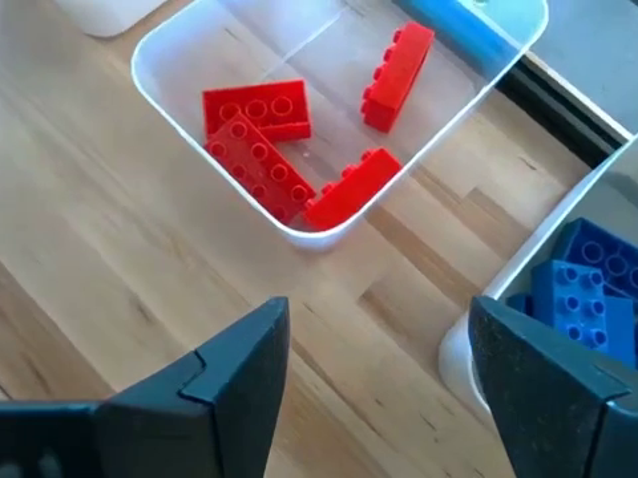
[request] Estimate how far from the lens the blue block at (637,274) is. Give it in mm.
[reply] 261 millimetres
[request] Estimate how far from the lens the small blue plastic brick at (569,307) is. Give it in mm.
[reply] 230 millimetres
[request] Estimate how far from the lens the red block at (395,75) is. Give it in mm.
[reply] 272 millimetres
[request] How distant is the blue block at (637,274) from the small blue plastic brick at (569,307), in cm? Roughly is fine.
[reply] 7 centimetres
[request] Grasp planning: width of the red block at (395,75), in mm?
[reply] 23 millimetres
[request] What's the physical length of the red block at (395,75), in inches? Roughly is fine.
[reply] 3 inches
